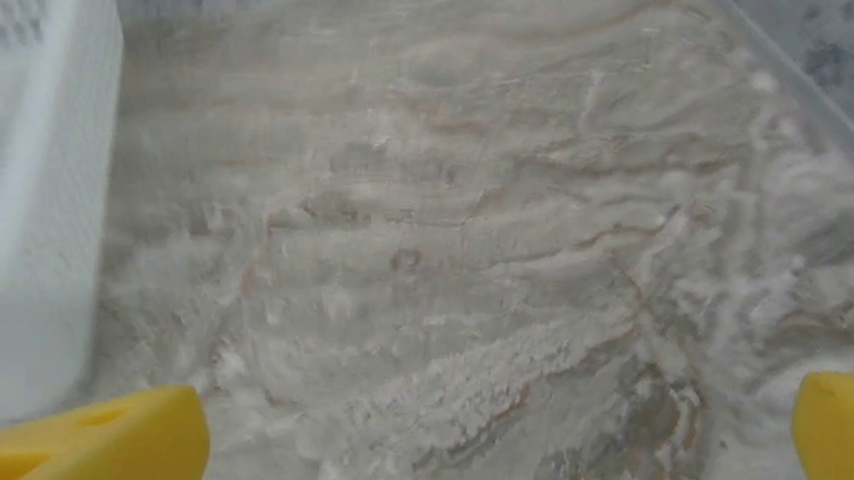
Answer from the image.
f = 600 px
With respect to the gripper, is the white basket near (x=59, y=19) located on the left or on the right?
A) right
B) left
B)
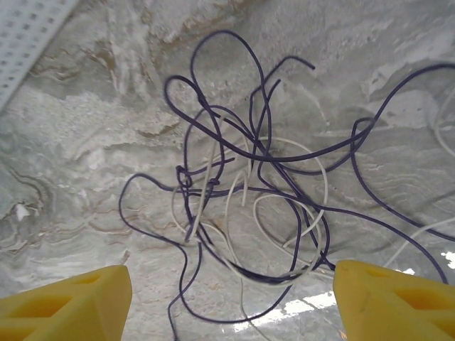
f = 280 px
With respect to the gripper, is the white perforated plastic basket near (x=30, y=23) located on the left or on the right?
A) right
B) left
B)
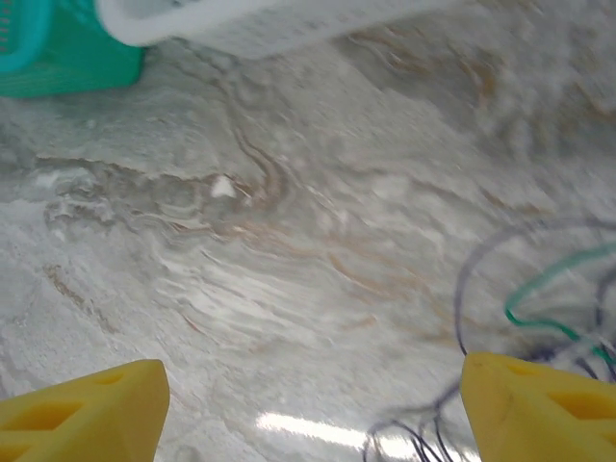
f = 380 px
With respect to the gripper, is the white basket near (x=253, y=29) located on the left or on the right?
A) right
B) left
B)
